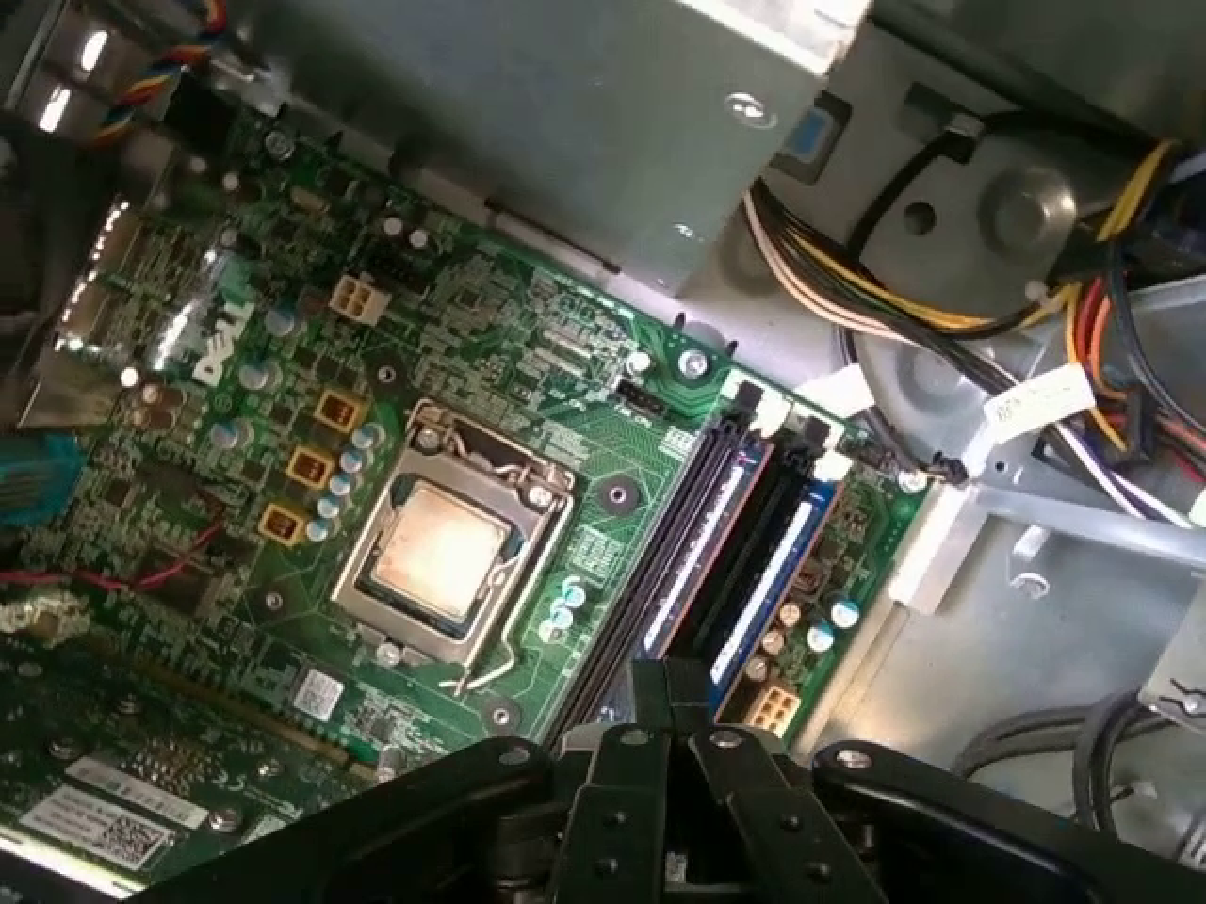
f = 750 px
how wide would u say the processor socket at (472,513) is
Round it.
About 5 cm across.
